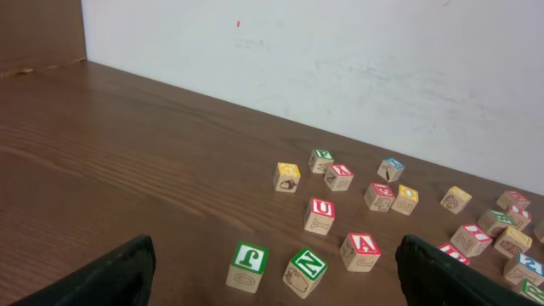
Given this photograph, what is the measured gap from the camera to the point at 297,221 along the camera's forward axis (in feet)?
1.171

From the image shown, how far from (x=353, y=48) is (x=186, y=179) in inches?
15.69

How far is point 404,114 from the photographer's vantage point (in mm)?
577

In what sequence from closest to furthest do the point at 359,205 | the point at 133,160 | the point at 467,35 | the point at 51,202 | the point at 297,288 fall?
the point at 297,288 < the point at 51,202 < the point at 133,160 < the point at 359,205 < the point at 467,35

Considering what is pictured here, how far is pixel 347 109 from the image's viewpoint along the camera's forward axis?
59.4 centimetres

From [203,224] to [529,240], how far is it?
450mm

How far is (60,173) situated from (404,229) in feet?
1.492

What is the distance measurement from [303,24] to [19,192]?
0.502 meters

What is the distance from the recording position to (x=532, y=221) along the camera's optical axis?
0.497 m

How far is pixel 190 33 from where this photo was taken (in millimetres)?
581

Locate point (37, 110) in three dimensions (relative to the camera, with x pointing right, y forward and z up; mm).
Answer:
(-372, 429, 67)

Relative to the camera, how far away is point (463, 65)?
1.692ft

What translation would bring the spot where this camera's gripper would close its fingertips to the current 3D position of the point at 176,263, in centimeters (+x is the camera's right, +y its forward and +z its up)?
(-9.5, 17.3, -7.3)

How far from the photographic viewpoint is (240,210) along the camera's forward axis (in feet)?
1.147

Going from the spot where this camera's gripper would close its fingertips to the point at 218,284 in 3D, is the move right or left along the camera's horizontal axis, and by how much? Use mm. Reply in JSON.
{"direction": "left", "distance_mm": 51}

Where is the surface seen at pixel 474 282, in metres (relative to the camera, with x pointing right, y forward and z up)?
(0.046, 0.063, -0.030)

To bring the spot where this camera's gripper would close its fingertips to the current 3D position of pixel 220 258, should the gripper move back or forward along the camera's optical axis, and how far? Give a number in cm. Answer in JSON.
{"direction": "forward", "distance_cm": 18.8}

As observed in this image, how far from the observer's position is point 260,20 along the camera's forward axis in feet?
1.787

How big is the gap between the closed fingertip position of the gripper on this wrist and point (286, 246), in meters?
0.234

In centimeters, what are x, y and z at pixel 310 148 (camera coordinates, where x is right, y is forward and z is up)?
(7.1, 53.5, 1.0)

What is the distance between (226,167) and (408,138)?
409 millimetres

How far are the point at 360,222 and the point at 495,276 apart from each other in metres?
0.181

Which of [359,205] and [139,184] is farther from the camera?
[359,205]

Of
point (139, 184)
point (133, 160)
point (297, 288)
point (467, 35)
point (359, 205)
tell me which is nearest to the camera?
point (297, 288)

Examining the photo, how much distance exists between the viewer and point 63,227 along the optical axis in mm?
272

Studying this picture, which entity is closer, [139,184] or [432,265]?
[432,265]

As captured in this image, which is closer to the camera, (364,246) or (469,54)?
(364,246)
